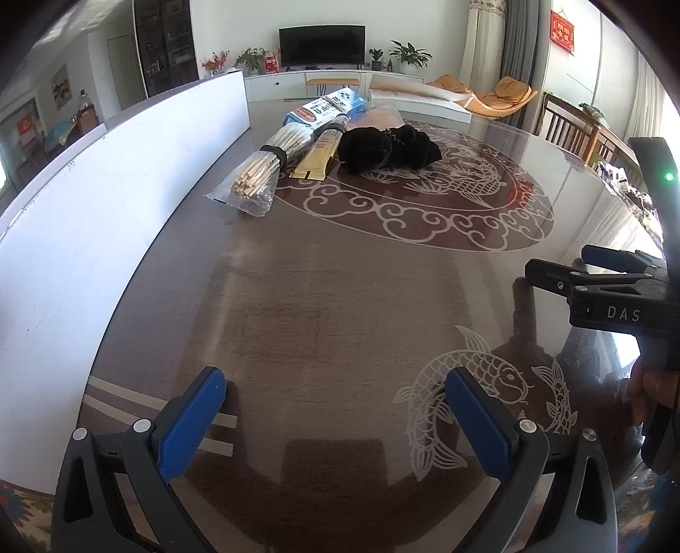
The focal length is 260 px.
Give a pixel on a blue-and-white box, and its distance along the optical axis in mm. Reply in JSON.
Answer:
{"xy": [325, 109], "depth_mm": 282}

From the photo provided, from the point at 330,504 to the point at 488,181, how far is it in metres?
0.315

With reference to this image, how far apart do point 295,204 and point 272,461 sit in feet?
0.584

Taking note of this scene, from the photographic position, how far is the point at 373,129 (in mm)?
217

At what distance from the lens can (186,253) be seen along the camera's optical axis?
6.73 inches

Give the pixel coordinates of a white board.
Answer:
(106,204)

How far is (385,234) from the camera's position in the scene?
6.93 inches

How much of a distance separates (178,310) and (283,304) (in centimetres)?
6.8

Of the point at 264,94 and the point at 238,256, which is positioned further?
the point at 264,94

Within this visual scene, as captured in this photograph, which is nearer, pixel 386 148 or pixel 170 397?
pixel 170 397

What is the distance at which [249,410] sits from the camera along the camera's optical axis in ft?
0.358

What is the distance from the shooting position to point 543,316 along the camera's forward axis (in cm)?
13.4

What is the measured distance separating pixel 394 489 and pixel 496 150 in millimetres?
442

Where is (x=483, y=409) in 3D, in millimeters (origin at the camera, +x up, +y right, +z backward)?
(-40, 53, -75)

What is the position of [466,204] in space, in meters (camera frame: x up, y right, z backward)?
(0.081, 0.118, -0.203)

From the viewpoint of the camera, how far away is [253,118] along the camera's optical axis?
37.7 centimetres

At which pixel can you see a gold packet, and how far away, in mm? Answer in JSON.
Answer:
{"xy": [317, 158], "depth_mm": 233}

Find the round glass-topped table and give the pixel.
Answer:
(340, 298)

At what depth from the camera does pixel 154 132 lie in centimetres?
14.8

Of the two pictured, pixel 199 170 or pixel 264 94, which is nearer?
pixel 199 170

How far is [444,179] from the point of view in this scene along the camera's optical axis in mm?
227

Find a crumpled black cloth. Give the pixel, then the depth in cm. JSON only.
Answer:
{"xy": [389, 147], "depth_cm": 21.7}
